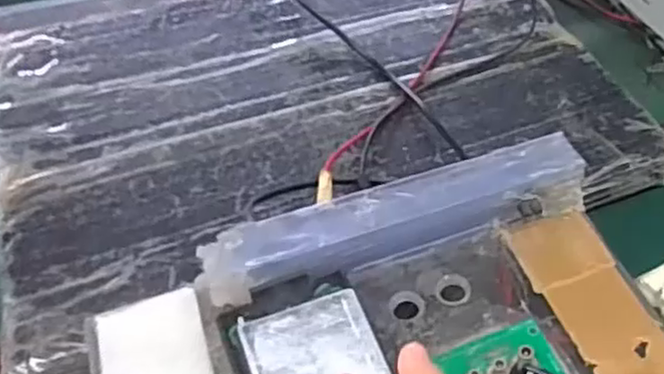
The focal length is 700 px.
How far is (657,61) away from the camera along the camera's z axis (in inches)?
25.79

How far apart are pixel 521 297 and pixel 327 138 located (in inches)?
9.21

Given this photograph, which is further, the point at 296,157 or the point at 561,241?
the point at 296,157

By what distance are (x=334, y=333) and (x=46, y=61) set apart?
436 mm

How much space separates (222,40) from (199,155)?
150 mm

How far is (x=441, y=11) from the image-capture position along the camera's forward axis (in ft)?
2.269

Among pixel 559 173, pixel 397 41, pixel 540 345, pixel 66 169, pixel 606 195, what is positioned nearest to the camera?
pixel 540 345

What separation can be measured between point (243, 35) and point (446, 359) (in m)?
0.411

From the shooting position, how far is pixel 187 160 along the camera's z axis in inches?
23.11

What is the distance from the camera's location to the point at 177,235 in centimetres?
53.2

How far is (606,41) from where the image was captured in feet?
2.245

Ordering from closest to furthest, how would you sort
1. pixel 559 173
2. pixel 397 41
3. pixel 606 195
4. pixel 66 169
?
pixel 559 173
pixel 606 195
pixel 66 169
pixel 397 41

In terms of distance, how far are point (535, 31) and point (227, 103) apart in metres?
0.290

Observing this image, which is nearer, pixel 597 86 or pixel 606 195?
pixel 606 195

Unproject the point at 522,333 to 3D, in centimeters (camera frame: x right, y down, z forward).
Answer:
(10.6, 8.3, 38.2)

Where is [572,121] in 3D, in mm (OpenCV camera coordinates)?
(203, -56, 569)

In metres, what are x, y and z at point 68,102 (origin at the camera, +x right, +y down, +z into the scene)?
(-0.203, -0.069, 0.648)

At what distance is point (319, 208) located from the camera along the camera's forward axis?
0.428 meters

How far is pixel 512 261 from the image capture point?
425 millimetres

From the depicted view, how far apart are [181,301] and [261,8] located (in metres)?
0.367

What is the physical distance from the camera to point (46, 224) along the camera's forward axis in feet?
1.809

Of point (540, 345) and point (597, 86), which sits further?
point (597, 86)

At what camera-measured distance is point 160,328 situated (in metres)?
0.422
